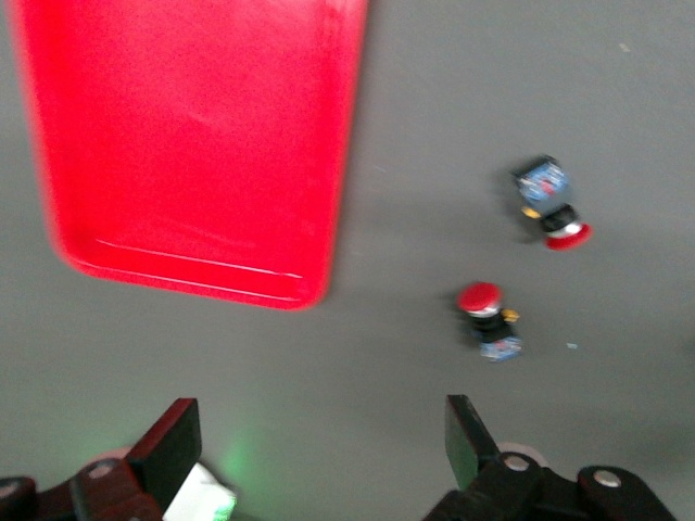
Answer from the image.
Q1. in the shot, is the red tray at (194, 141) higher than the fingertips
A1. yes

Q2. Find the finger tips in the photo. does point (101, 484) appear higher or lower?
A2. lower

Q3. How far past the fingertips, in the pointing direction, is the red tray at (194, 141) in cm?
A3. 23.1

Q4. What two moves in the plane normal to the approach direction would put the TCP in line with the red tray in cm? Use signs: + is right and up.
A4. (-13.2, +15.5)

